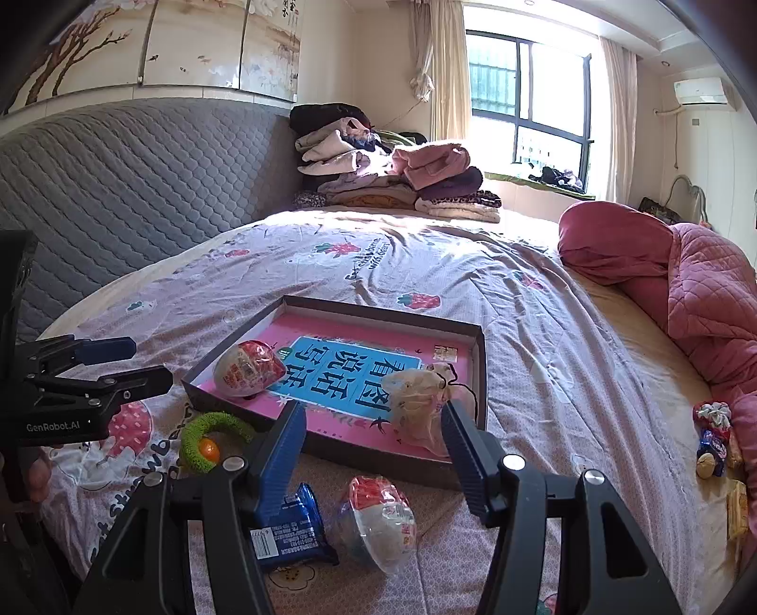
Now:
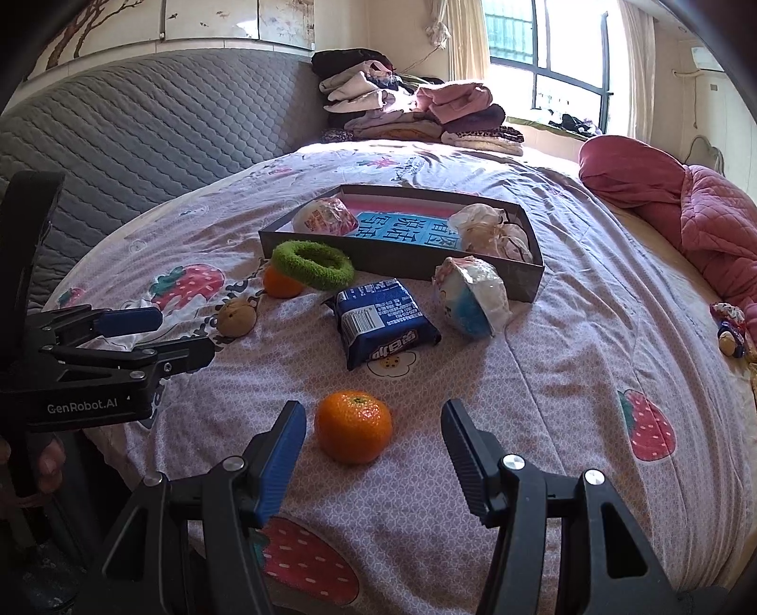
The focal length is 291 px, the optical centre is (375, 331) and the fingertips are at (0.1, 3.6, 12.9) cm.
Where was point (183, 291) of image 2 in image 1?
[117, 432]
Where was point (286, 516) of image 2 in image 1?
out of view
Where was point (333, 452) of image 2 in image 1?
out of view
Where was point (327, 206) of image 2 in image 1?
[245, 361]
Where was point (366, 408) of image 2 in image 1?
out of view
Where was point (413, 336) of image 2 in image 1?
[310, 558]
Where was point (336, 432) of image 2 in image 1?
out of view
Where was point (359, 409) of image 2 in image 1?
out of view
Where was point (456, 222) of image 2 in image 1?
[390, 388]
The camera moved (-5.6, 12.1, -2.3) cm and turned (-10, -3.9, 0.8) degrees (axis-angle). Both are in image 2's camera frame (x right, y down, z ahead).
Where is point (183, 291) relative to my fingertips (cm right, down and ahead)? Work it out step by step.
Match in image 1: (117, 432)
Lens distortion: too large to triangulate
Estimated depth: about 26.9 cm
Right of the camera: about -21.3 cm
Down from the camera: about -4.4 cm
Offset = (right, down, depth) - fingertips = (-21.3, -4.4, 26.9) - (0.1, 3.6, 12.9) = (-21.4, -8.0, 14.0) cm
Between the fingers? no
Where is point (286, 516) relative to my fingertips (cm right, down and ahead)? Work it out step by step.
Match in image 1: out of view, so can't triangulate
Estimated depth: about 12.0 cm
Right of the camera: about -4.5 cm
Down from the camera: about 9.3 cm
Offset = (right, down, depth) - fingertips = (-4.5, 9.3, 12.0) - (0.1, 3.6, 12.9) = (-4.6, 5.7, -0.9) cm
Between the fingers? no
